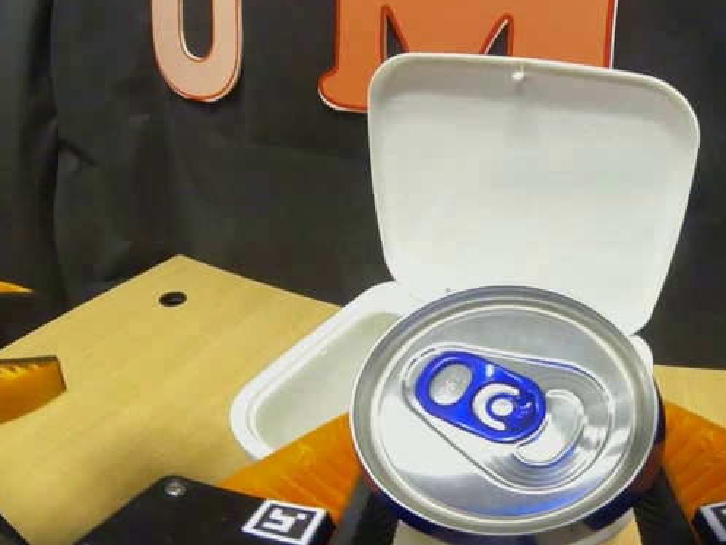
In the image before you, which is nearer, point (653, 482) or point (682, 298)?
point (653, 482)

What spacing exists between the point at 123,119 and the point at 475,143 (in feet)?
2.547

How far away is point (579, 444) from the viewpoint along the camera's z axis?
88 mm

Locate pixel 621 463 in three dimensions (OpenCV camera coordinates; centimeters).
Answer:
(5.0, 4.9, 8.2)

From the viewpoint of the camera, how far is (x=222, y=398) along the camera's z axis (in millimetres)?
632

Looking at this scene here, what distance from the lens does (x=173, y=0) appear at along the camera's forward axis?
1.834ft

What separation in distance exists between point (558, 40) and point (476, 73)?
0.685 ft

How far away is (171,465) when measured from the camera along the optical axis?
0.519 metres

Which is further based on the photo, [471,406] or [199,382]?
[199,382]

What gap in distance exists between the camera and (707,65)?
290mm

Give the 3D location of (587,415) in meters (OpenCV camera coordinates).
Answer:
(0.046, 0.038, 0.091)

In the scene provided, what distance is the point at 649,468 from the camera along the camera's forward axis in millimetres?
81

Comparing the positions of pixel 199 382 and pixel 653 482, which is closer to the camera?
pixel 653 482

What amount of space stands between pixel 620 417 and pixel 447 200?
20.6cm

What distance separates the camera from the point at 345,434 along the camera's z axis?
13.0 cm

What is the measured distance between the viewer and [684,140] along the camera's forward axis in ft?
0.568

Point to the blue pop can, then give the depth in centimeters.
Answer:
(506, 415), 9.4 centimeters
